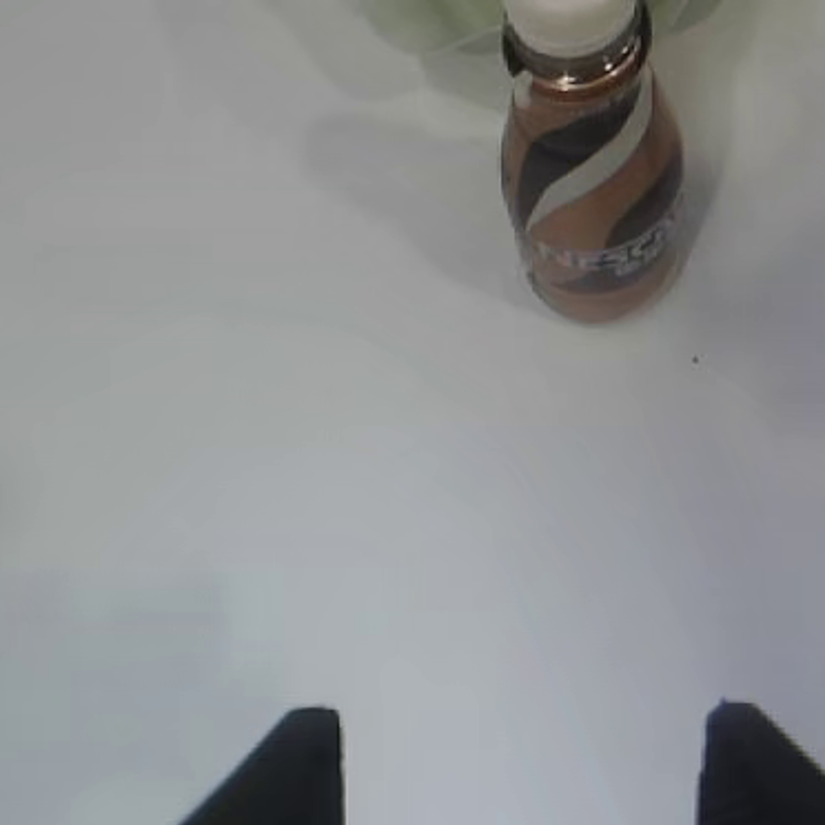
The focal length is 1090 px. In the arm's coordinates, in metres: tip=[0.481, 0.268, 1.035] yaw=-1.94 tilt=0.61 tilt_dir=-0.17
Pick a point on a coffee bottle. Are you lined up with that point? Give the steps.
Coffee bottle: pixel (593, 149)
Going straight down, the gripper lands at: (611, 762)
Gap right in the image ≈ 0.001 m
Gap up in the image ≈ 0.162 m
Image right, in the arm's axes = (cos(yaw), sin(yaw)) = (cos(-1.94), sin(-1.94)) = (-0.361, -0.933)
Image up, in the arm's axes = (-sin(yaw), cos(yaw)) = (0.933, -0.361)
Move = gap right · image right + gap up · image up = 0.001 · (-0.361, -0.933) + 0.162 · (0.933, -0.361) = (0.151, -0.059) m
Target = tip + move = (0.481, 0.268) + (0.151, -0.059) = (0.632, 0.209) m
Distance to move = √(0.151² + (-0.059)²) = 0.162 m
Lined up (within 0.02 m)? 0.162 ≥ 0.02, so no
